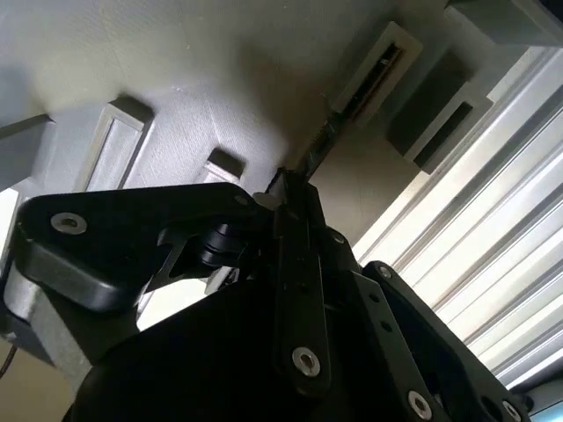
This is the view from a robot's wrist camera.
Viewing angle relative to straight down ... 28 deg
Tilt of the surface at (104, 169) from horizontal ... 9 deg
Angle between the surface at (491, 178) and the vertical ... 89 deg
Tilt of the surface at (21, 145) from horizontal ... 89 deg
